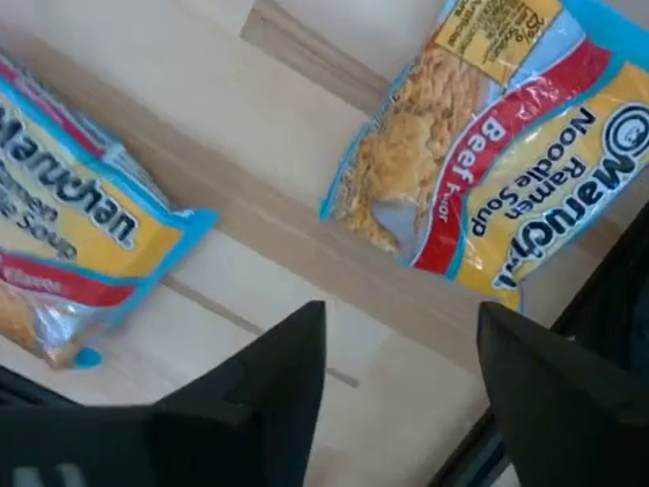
I need to move sideways to line up with the packet at column 58, row 236, and the move is 0.15 m left.
